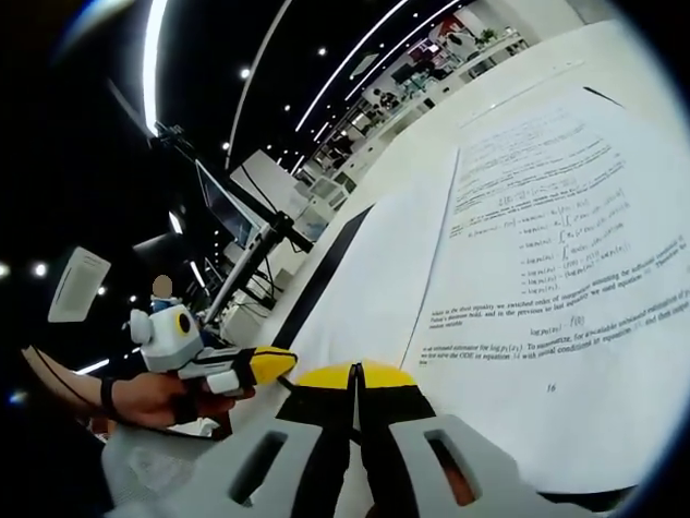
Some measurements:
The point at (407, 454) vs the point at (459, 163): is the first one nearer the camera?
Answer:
yes
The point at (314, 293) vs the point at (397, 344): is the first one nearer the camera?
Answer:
no
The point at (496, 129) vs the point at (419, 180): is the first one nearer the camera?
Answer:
yes
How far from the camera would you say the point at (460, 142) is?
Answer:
27.0 cm
